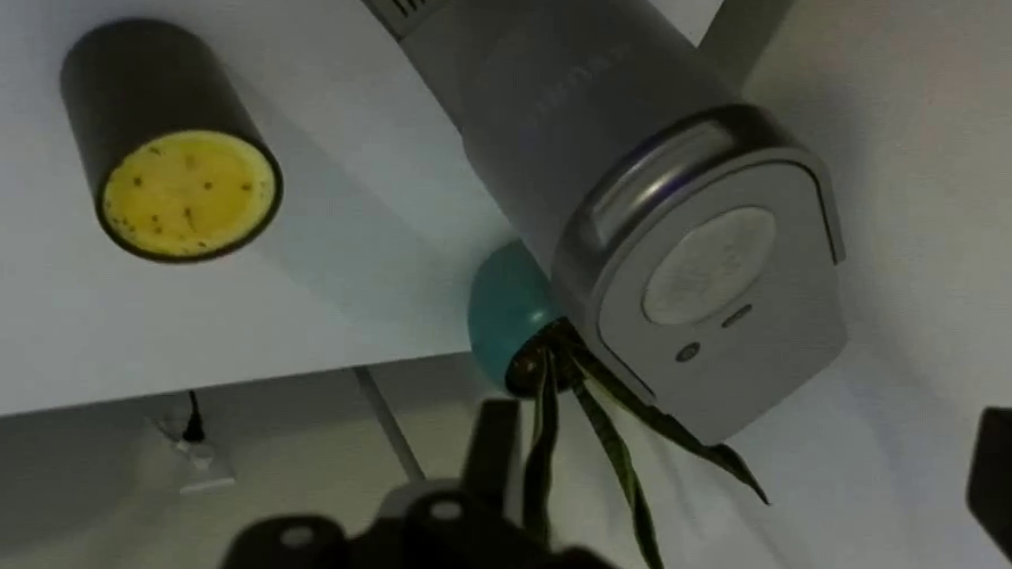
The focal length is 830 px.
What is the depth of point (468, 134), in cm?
39.9
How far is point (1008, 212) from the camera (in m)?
0.720
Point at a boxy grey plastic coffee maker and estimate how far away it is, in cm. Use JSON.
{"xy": [661, 194], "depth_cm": 31.0}
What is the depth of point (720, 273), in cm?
35.6
